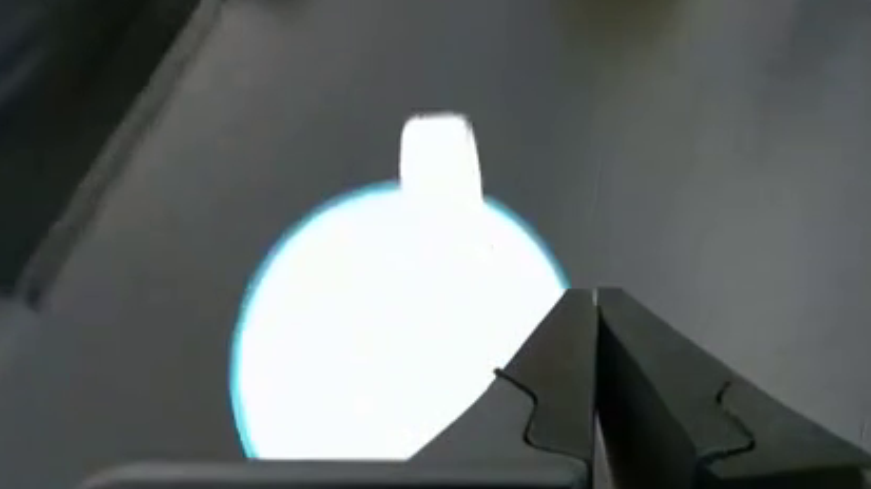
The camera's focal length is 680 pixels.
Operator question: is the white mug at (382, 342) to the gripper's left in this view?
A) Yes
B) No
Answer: A
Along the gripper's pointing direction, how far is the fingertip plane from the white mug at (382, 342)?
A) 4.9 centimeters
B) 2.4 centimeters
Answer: A
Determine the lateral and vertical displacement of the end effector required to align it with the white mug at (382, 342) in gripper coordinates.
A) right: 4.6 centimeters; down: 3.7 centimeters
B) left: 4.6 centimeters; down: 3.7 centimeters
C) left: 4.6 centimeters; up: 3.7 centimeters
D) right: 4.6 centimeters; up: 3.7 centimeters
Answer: B
